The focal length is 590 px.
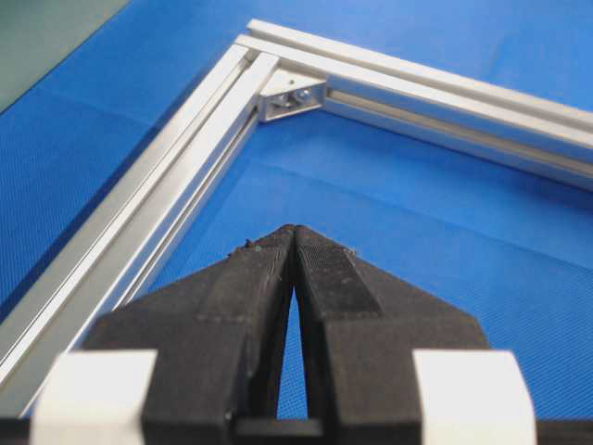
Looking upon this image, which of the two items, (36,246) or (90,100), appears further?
(90,100)

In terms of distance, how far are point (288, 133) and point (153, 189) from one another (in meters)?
0.095

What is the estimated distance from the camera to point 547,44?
413mm

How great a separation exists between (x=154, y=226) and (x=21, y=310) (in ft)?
0.202

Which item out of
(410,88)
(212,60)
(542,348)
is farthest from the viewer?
(212,60)

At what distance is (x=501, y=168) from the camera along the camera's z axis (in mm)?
328

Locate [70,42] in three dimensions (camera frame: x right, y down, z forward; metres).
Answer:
(-0.136, -0.112, 0.372)

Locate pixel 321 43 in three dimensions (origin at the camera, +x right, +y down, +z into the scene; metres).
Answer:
(0.020, -0.099, 0.334)

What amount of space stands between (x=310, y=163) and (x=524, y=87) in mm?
163

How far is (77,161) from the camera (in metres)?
0.311

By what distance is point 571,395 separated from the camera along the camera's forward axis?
9.44 inches

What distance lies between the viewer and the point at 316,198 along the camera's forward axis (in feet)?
0.987

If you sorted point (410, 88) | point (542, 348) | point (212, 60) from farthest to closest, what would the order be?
point (212, 60)
point (410, 88)
point (542, 348)

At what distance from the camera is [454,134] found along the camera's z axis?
32.1 cm

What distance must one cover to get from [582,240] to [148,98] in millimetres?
250

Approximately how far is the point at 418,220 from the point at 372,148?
5.4 centimetres

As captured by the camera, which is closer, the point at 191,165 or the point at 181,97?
the point at 191,165

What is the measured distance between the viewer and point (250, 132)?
0.328 meters

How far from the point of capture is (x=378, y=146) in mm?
330

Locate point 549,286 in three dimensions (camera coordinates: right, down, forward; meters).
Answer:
(0.124, 0.032, 0.276)

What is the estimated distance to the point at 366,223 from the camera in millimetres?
292

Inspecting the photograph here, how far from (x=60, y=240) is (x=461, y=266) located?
18.9 centimetres

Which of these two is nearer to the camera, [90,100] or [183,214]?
[183,214]
